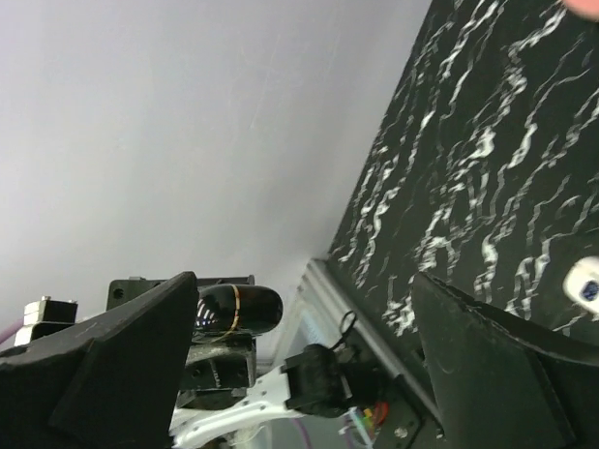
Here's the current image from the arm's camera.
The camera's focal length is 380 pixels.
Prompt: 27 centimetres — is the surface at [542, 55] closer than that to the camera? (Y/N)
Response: N.

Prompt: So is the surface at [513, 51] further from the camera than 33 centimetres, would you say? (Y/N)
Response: Y.

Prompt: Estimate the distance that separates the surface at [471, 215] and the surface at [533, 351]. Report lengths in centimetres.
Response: 44.7

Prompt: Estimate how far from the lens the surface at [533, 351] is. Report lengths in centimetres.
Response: 6.9

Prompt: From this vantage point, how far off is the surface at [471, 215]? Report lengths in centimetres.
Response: 47.8

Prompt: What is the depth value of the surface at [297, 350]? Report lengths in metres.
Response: 0.811

